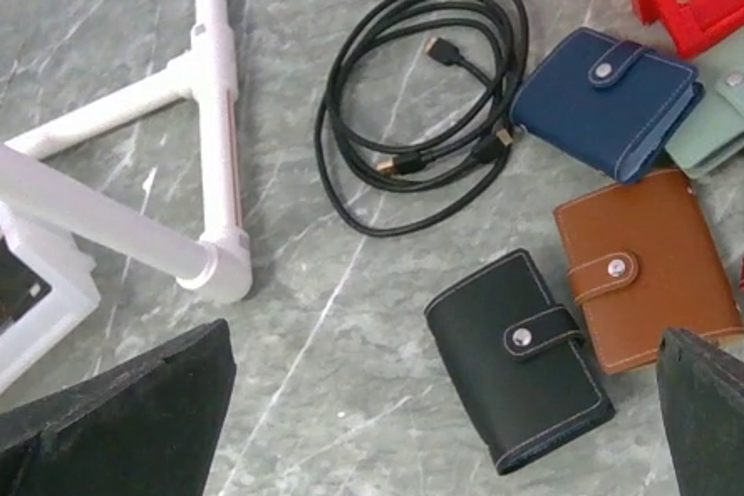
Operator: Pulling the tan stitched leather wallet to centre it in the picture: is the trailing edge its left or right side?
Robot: Right
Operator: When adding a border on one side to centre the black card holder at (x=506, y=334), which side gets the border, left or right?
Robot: Right
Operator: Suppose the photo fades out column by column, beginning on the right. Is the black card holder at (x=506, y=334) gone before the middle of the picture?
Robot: Yes
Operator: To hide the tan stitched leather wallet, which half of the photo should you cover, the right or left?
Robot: Right
